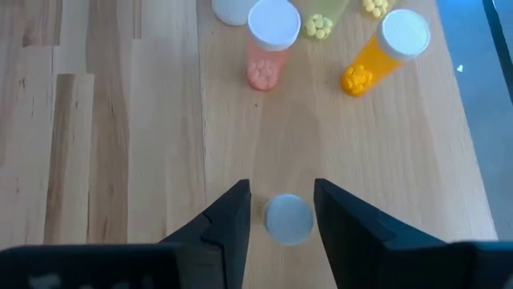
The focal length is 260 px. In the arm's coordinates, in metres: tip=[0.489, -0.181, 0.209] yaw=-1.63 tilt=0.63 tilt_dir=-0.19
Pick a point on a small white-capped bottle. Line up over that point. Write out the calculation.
Small white-capped bottle: pixel (289, 218)
Where the gripper would land: (268, 198)
Offset right in the image ≈ 0.001 m
Offset up in the image ≈ -0.012 m
Image right, in the arm's axes = (cos(yaw), sin(yaw)) = (cos(-1.63), sin(-1.63)) = (-0.059, -0.998)
Image up, in the arm's axes = (-sin(yaw), cos(yaw)) = (0.998, -0.059)
Move = offset right × image right + offset up × image up = 0.001 × (-0.059, -0.998) + (-0.012) × (0.998, -0.059) = (-0.012, 0.000) m
Target = tip + move = (0.489, -0.181) + (-0.012, 0.000) = (0.477, -0.181) m
Distance to move = √((-0.012)² + 0.000²) = 0.012 m
Lined up before the move (within 0.02 m)? 0.012 < 0.02, so yes
